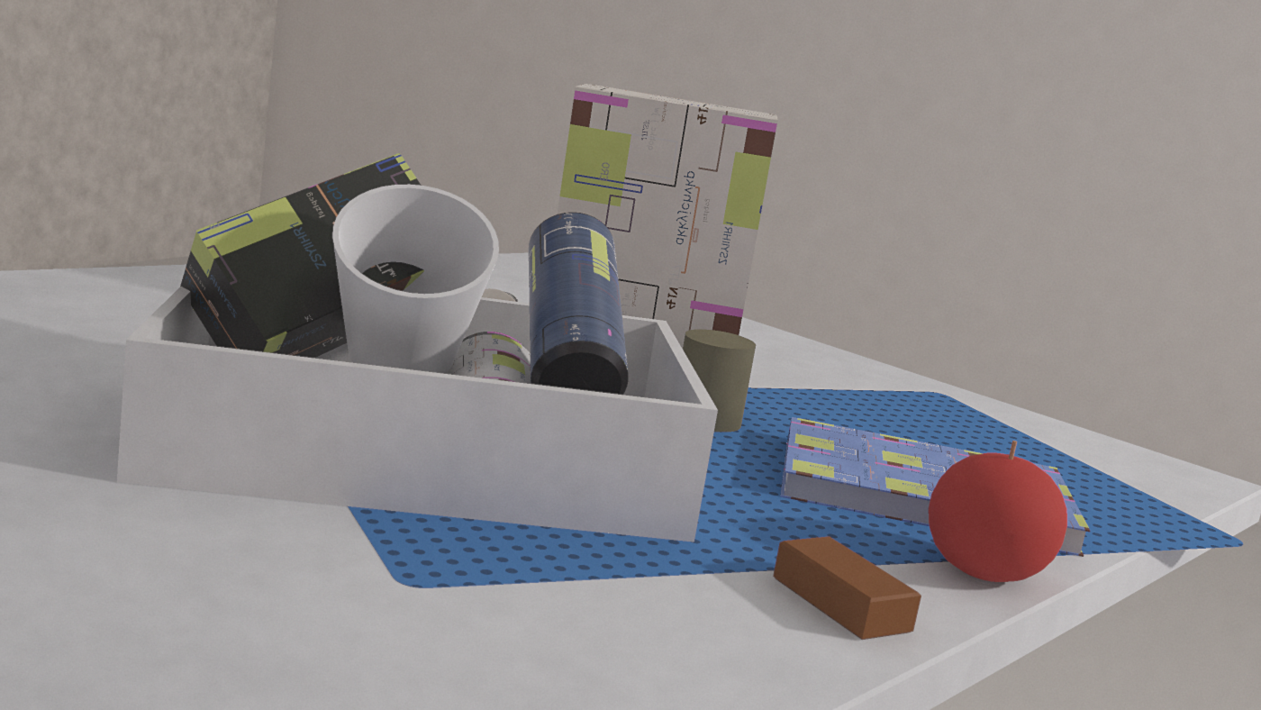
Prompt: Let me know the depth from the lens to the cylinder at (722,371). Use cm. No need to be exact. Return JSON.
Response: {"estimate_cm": 91}

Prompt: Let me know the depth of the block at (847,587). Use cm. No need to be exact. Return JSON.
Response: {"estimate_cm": 64}

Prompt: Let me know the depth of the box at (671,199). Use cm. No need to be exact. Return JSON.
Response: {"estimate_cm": 96}

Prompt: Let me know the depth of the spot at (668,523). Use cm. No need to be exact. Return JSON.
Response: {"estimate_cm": 71}

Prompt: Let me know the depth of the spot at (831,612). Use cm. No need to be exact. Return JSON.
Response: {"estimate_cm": 65}

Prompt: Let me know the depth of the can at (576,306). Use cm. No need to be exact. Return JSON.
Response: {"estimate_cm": 73}

